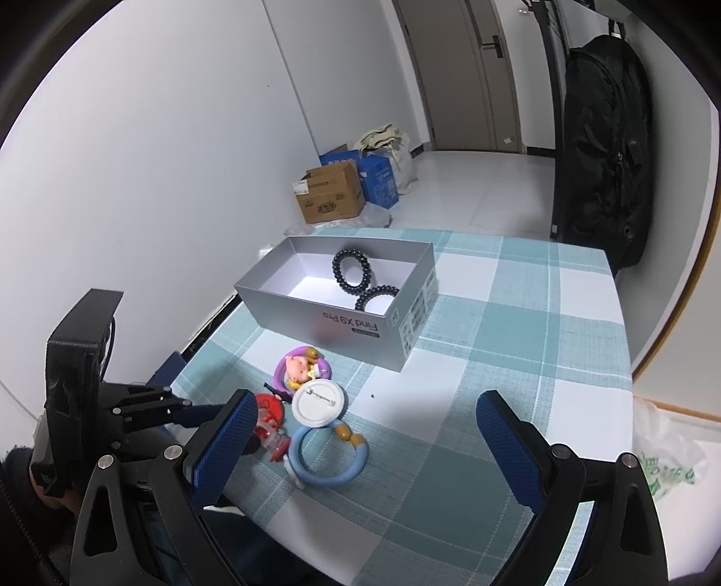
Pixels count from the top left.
camera range to the spot at pixel 412,462 (cm):
16.3
the spot at pixel 469,138 compared to the spot at pixel 176,360, nearer:
spot at pixel 176,360
closer to camera (the spot at pixel 256,229 vs the spot at pixel 518,467):
spot at pixel 518,467
depth of the spot at pixel 481,335 (cm):
22.3
